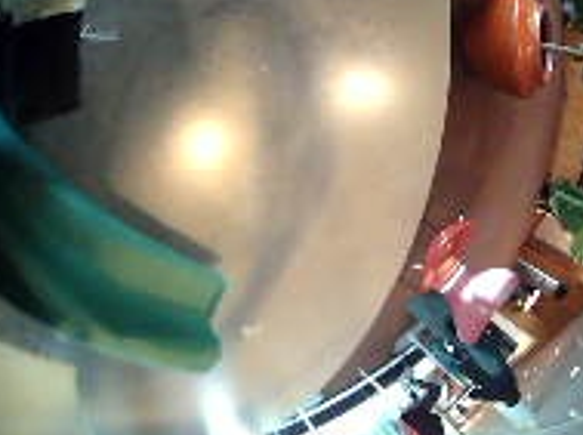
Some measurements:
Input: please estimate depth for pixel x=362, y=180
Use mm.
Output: 93
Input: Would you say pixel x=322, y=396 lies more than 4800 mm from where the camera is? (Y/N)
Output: N
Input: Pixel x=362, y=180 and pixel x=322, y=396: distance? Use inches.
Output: 125.5
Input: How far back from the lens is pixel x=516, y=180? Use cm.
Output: 211.5
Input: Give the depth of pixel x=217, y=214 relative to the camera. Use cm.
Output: 7.5
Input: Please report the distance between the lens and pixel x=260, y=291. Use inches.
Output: 3.8
